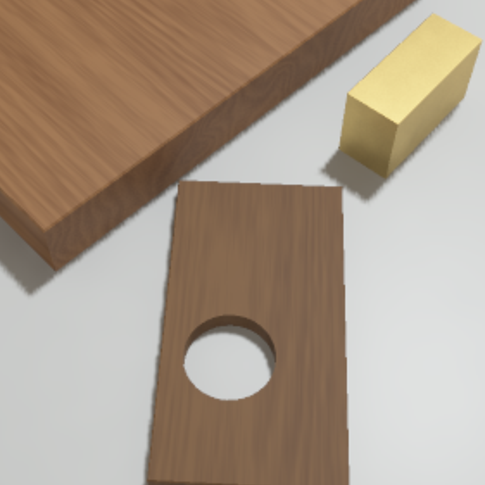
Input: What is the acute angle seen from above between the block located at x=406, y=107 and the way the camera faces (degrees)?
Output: Around 40°.
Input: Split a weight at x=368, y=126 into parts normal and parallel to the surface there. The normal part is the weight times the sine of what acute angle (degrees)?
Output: Around 0°.
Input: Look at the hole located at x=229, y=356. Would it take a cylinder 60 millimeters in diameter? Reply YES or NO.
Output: NO.
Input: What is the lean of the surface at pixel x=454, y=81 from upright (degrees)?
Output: Around 1°.
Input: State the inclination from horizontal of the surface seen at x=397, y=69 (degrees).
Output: Around 0°.
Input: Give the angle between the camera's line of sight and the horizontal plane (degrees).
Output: Around 57°.
